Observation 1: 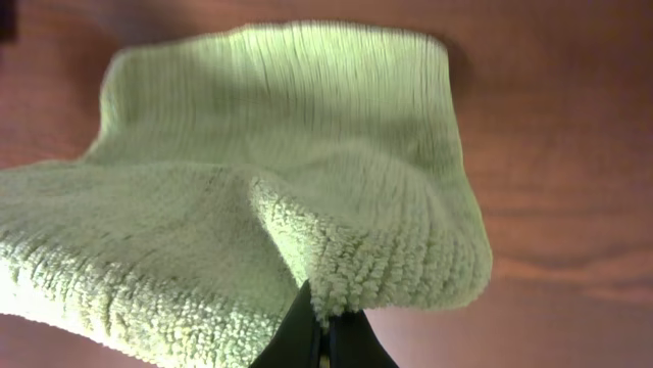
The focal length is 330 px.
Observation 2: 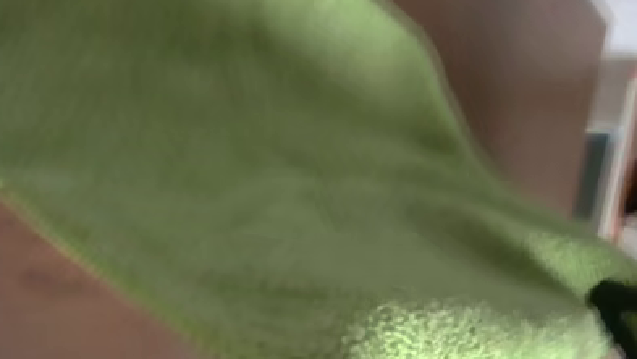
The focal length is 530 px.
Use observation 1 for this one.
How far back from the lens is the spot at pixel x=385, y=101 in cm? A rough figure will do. 24
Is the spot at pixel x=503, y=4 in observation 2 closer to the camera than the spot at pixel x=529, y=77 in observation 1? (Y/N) N
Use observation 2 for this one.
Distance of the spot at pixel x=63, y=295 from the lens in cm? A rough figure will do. 22
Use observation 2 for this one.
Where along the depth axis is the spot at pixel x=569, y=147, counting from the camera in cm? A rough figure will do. 81
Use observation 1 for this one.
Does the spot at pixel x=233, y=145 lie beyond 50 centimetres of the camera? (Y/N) N
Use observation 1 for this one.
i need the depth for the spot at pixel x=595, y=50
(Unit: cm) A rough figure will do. 22
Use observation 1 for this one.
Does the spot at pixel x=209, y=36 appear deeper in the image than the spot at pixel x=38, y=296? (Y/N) Y
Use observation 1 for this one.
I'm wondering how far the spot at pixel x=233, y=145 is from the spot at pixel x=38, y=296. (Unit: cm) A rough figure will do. 16
